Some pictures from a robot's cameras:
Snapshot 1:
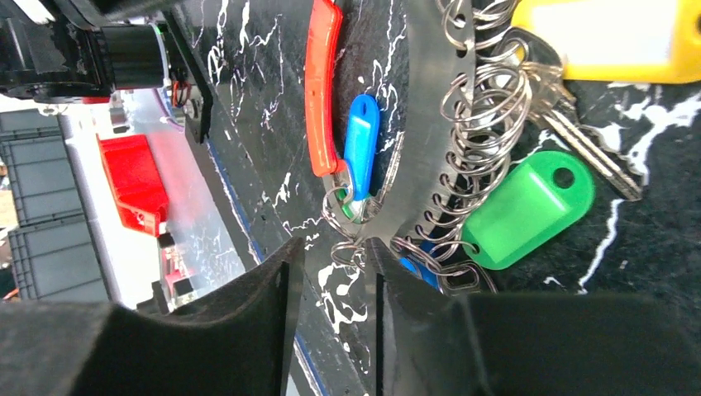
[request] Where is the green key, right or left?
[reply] Right.
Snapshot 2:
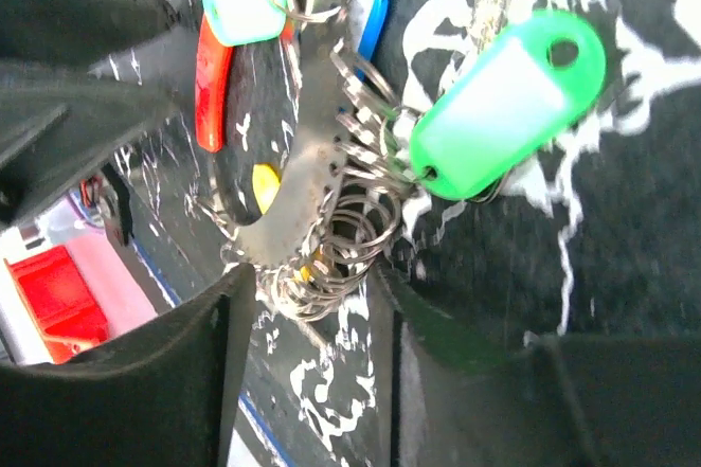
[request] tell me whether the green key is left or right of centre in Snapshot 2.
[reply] Right.
